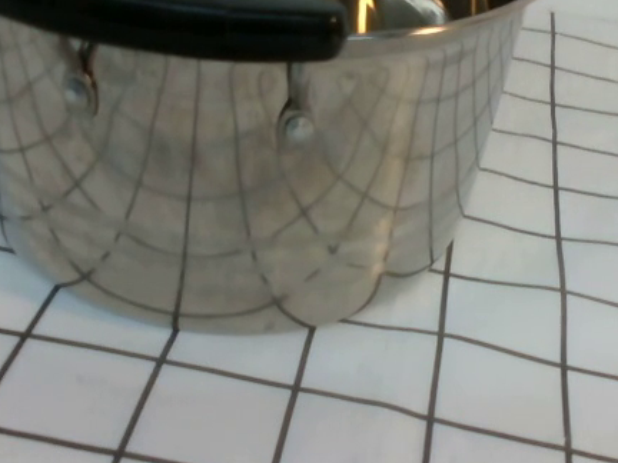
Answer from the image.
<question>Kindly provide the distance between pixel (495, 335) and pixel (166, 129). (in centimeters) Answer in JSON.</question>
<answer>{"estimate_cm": 15.2}</answer>
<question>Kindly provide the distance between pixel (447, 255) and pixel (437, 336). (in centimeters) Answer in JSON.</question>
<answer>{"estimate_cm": 4.7}</answer>
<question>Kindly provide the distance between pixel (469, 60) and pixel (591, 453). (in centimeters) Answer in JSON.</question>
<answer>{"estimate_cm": 13.9}</answer>
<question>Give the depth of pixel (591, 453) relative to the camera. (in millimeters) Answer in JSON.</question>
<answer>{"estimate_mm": 292}</answer>
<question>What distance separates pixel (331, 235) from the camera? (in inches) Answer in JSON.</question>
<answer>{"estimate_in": 11.5}</answer>
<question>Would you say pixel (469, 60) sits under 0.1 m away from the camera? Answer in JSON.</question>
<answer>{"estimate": false}</answer>
